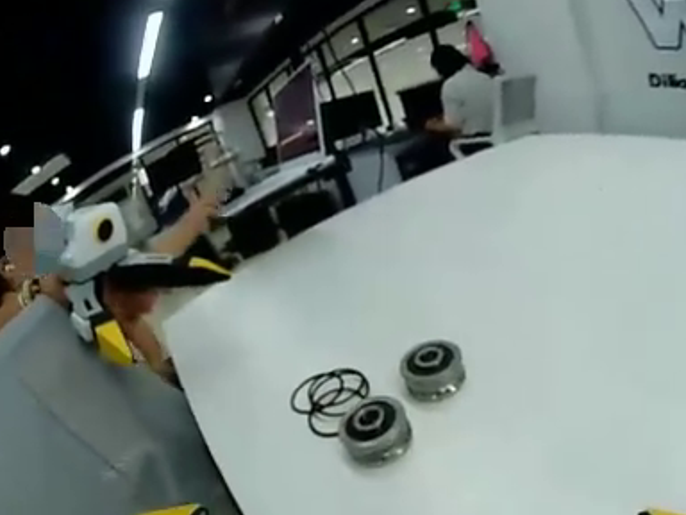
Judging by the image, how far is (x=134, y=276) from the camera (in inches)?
13.43

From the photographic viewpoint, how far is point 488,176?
0.710 m

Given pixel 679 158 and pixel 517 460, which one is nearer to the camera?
pixel 517 460

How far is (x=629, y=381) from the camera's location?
16.4 cm

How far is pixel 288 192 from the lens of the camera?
0.826m

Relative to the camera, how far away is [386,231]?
0.568 meters

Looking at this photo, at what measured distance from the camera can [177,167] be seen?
11.560ft

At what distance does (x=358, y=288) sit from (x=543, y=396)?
25.5cm

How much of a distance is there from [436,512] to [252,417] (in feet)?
0.564

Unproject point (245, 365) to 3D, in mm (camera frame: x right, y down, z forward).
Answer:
(-98, 101, 351)

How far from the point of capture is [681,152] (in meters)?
0.560

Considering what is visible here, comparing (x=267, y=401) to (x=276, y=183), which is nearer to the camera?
(x=267, y=401)

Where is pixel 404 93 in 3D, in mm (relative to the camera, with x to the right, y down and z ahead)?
(537, -1669, 3537)

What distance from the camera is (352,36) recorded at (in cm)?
417.7

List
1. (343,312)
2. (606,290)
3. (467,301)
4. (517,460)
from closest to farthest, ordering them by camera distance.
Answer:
(517,460) < (606,290) < (467,301) < (343,312)

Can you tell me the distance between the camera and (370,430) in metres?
0.191

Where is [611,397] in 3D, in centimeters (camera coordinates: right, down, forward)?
(14.9, 7.5, 16.1)

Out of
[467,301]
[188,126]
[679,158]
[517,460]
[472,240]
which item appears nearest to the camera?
[517,460]

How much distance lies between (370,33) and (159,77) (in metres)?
2.536

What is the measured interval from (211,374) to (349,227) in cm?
37.0

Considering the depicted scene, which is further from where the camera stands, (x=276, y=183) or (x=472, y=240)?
(x=276, y=183)

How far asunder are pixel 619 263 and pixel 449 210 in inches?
12.29

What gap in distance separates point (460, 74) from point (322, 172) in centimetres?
154.6
